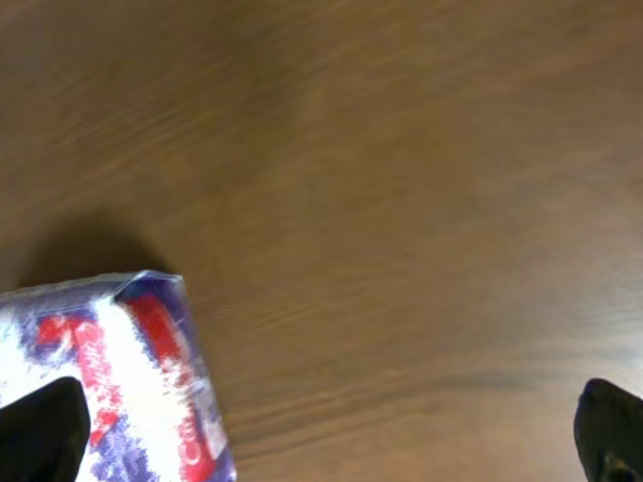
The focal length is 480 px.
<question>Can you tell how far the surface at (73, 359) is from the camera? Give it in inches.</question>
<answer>Roughly 9 inches from the viewpoint.</answer>
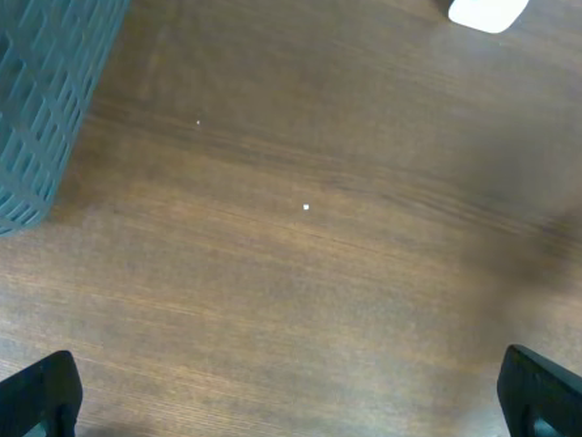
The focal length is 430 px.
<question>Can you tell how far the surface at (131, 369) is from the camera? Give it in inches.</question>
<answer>Roughly 16 inches from the viewpoint.</answer>
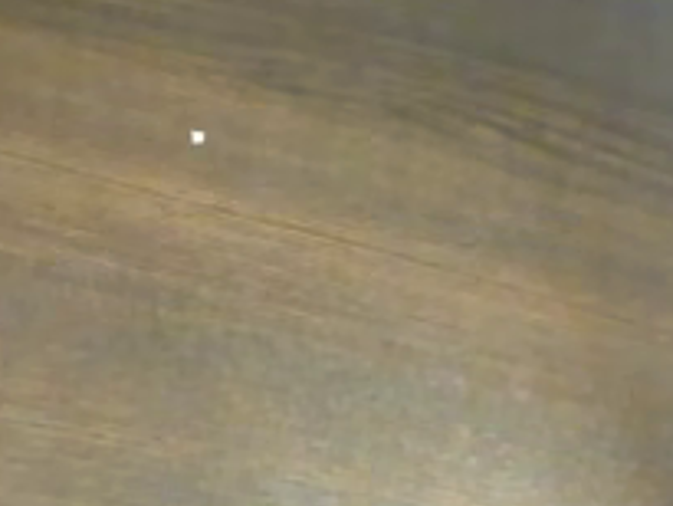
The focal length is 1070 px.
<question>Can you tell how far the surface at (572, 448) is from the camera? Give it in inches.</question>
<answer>Roughly 20 inches from the viewpoint.</answer>
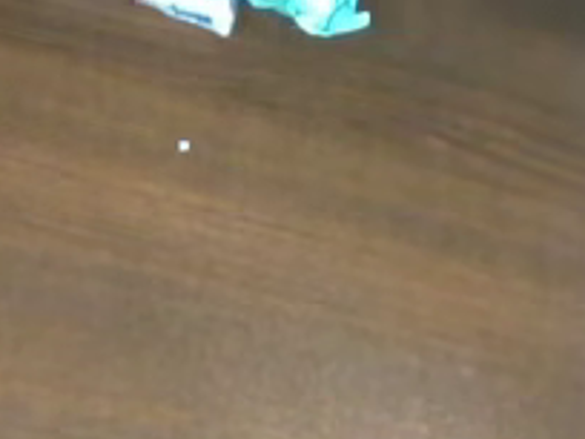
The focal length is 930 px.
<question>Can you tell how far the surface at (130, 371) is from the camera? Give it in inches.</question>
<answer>Roughly 17 inches from the viewpoint.</answer>
